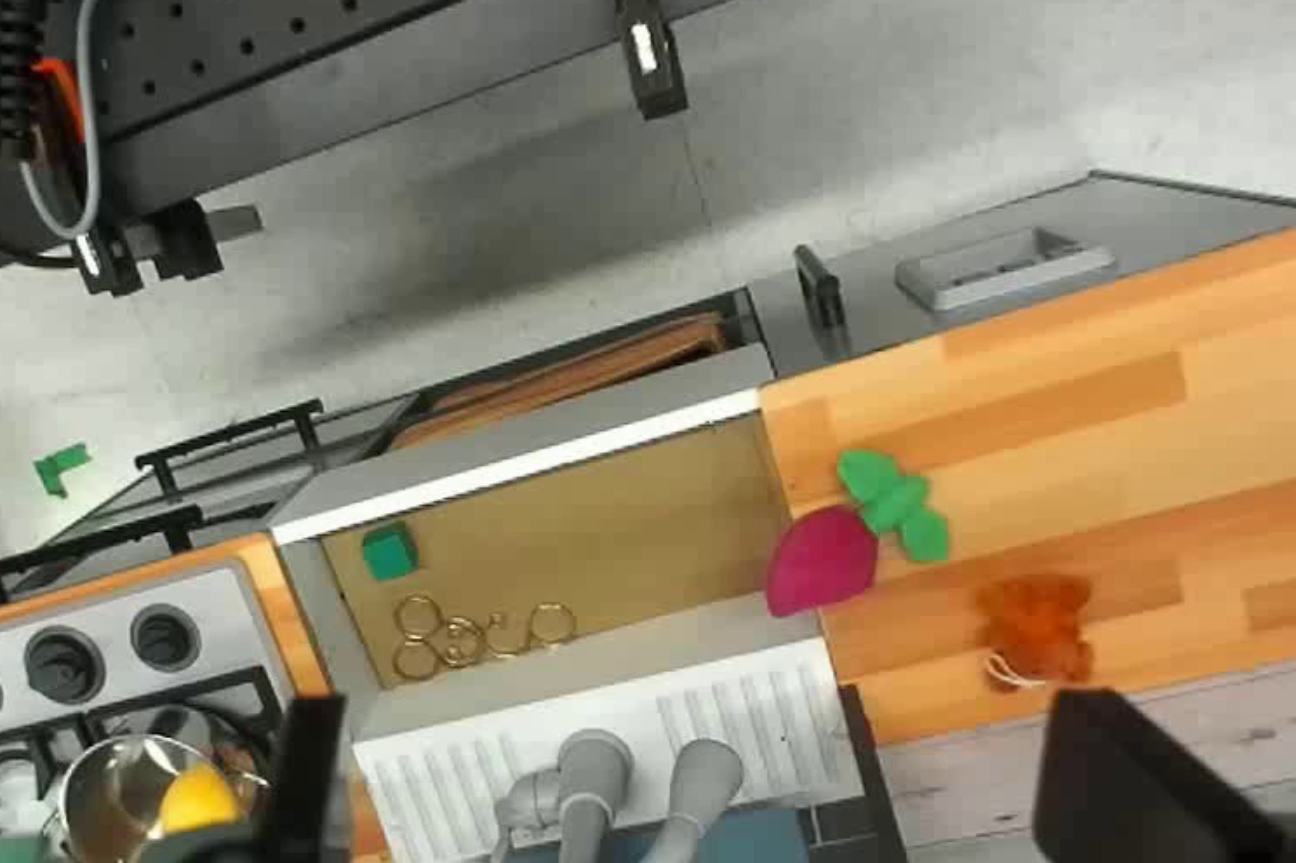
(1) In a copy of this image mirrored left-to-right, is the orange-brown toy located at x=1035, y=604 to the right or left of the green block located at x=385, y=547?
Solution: left
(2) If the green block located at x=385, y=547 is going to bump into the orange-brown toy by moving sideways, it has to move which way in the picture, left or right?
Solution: right
